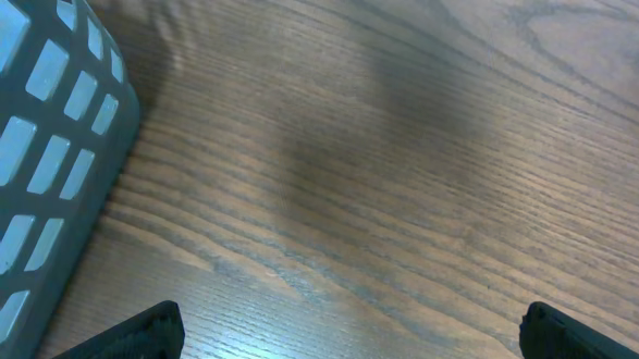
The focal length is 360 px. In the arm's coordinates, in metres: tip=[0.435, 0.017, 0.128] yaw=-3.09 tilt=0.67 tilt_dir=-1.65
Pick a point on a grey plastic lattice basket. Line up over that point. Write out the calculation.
Grey plastic lattice basket: pixel (69, 101)
Where the gripper would land: (326, 290)
Error right in the image ≈ -0.120 m
Error up in the image ≈ 0.084 m
Image right, in the arm's axes = (cos(yaw), sin(yaw)) = (cos(-3.09), sin(-3.09)) = (-0.999, -0.052)
Image up, in the arm's axes = (-sin(yaw), cos(yaw)) = (0.052, -0.999)
Move = error right * image right + error up * image up = -0.120 * (-0.999, -0.052) + 0.084 * (0.052, -0.999) = (0.124, -0.078) m
Target = tip + move = (0.435, 0.017) + (0.124, -0.078) = (0.559, -0.061) m
Length of the move = sqrt(0.124^2 + (-0.078)^2) = 0.146 m
Lined up before moving (within 0.02 m)? 0.146 >= 0.02, so no
